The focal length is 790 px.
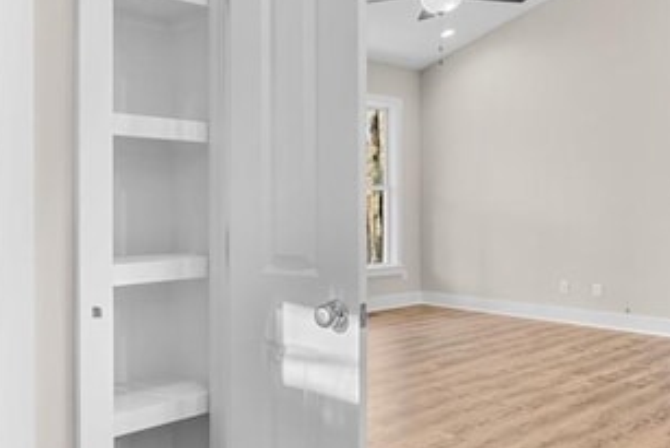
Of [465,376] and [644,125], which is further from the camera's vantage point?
[644,125]

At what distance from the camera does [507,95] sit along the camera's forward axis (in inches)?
324

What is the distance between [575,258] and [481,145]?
1467mm

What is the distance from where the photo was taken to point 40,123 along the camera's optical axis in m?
1.74

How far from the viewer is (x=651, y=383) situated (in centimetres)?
539

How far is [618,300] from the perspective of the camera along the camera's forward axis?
24.9 feet

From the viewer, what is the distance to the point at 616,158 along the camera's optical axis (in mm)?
7581

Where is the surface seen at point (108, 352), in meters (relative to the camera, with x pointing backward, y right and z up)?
(-1.88, -0.56, -0.32)

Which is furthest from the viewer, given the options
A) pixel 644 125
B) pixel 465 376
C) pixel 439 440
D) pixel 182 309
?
pixel 644 125

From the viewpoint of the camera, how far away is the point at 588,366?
5.90 meters

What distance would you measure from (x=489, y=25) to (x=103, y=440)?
23.1ft

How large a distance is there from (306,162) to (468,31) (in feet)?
21.5

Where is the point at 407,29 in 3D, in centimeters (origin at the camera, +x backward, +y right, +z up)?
(-749, 64, 180)

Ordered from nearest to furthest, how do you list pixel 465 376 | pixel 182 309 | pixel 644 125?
pixel 182 309 < pixel 465 376 < pixel 644 125

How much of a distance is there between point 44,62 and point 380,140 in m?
6.89

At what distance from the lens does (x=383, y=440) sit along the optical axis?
391 centimetres

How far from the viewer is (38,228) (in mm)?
1740

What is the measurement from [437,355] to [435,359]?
6.3 inches

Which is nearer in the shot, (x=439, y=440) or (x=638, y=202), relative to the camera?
(x=439, y=440)

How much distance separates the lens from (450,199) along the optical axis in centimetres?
866

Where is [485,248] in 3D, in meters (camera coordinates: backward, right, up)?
(-8.40, 1.48, -0.24)

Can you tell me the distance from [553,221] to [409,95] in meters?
1.99
